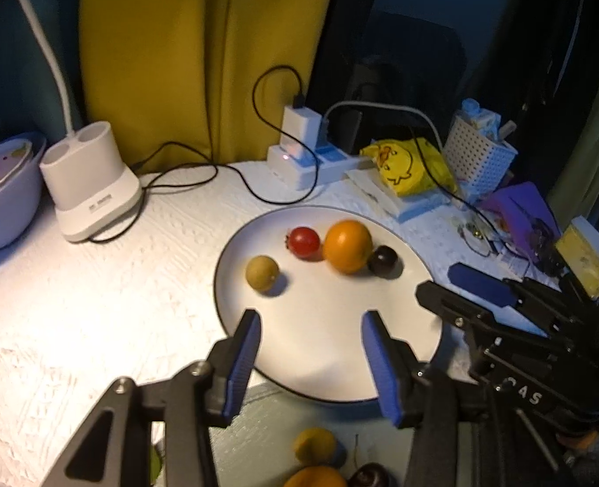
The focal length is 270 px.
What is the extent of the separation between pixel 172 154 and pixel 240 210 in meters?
0.131

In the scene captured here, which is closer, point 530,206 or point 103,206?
point 103,206

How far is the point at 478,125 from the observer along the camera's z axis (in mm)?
324

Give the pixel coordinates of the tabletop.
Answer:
(69, 310)

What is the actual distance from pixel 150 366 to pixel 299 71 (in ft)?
1.041

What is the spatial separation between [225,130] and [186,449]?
32.4cm

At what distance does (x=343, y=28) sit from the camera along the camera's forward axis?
28.6cm

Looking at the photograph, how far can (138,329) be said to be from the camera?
0.165 meters

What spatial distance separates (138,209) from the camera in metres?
0.244

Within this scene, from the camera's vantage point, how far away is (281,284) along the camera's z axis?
0.213 meters

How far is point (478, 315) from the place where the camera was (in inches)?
4.70

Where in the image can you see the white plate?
[320,345]

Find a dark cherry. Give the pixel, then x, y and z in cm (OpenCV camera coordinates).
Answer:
(382, 260), at (7.2, 1.4, 22.6)

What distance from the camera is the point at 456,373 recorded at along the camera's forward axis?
18.2cm

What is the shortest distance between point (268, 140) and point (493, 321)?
315 millimetres

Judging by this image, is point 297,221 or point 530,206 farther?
point 530,206

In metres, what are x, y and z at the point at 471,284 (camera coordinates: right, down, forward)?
(0.127, 0.030, 0.170)

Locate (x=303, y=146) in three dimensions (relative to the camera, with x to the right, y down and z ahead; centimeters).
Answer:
(0.4, -11.4, 30.4)

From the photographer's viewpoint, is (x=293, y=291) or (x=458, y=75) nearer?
(x=293, y=291)

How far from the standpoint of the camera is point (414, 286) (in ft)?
0.730
